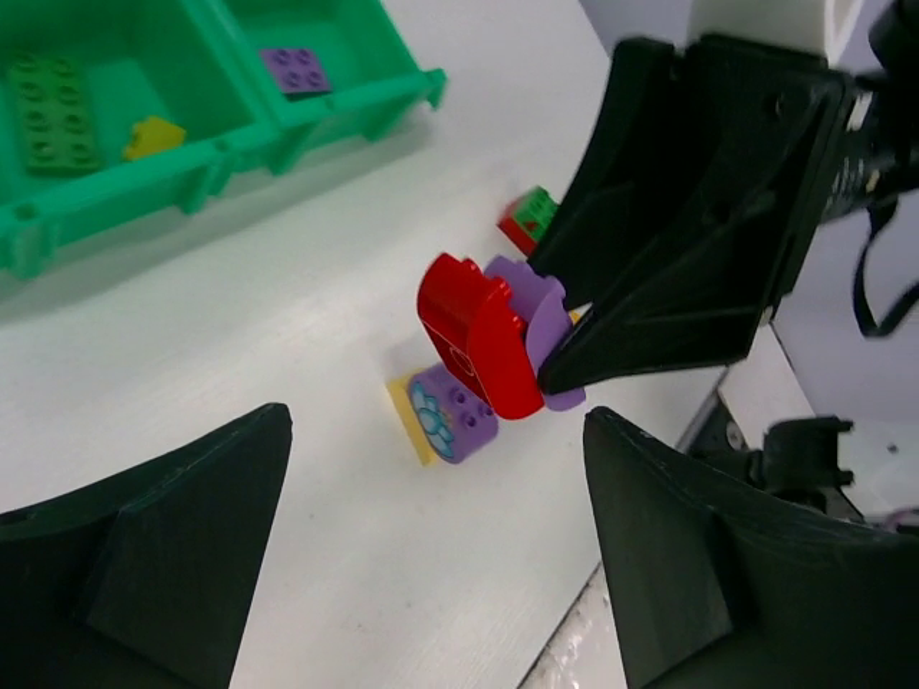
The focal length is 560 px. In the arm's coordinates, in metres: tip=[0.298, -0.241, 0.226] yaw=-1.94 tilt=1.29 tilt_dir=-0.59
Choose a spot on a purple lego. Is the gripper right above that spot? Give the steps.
Purple lego: pixel (457, 422)
Going straight down, the gripper lands at: (219, 482)
Gap right in the image ≈ 0.120 m
Gap up in the image ≈ 0.039 m
Image right, in the arm's axes = (cos(yaw), sin(yaw)) = (cos(-1.94), sin(-1.94)) = (-0.361, -0.933)
Image up, in the arm's axes = (-sin(yaw), cos(yaw)) = (0.933, -0.361)
Move = gap right · image right + gap up · image up = 0.120 · (-0.361, -0.933) + 0.039 · (0.933, -0.361) = (-0.007, -0.126) m
Target = tip + move = (0.298, -0.241) + (-0.007, -0.126) = (0.291, -0.367) m
Length of the move = √((-0.007)² + (-0.126)²) = 0.126 m
Lined up (within 0.02 m)? 0.126 ≥ 0.02, so no
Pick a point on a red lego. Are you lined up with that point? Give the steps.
Red lego: pixel (467, 316)
Going straight down, the gripper lands at: (219, 482)
Gap right in the image ≈ 0.016 m
Gap up in the image ≈ 0.034 m
Image right, in the arm's axes = (cos(yaw), sin(yaw)) = (cos(-1.94), sin(-1.94)) = (-0.361, -0.933)
Image up, in the arm's axes = (-sin(yaw), cos(yaw)) = (0.933, -0.361)
Move = gap right · image right + gap up · image up = 0.016 · (-0.361, -0.933) + 0.034 · (0.933, -0.361) = (0.026, -0.027) m
Target = tip + move = (0.298, -0.241) + (0.026, -0.027) = (0.324, -0.268) m
Length of the move = √(0.026² + (-0.027)²) = 0.037 m
Lined up (within 0.02 m)? 0.037 ≥ 0.02, so no
